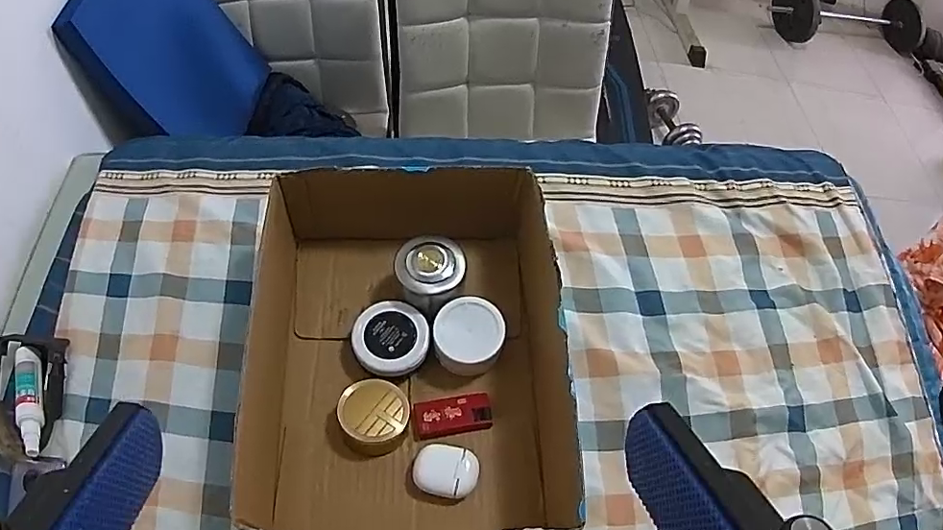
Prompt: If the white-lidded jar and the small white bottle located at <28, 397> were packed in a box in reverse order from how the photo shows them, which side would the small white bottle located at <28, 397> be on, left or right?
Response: Right

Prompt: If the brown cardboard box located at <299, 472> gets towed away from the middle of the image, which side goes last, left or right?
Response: Right

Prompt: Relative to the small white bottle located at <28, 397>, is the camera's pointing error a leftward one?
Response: No

